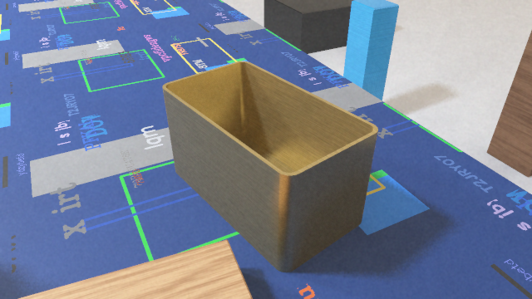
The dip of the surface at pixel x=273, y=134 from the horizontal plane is 90 deg.
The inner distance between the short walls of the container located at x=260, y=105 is 0.123 m.
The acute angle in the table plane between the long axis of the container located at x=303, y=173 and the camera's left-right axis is 51 deg.
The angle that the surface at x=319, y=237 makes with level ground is 90 deg.
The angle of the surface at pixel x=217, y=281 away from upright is 90 deg.
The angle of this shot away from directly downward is 56 deg.
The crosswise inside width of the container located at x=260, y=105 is 0.065 m.
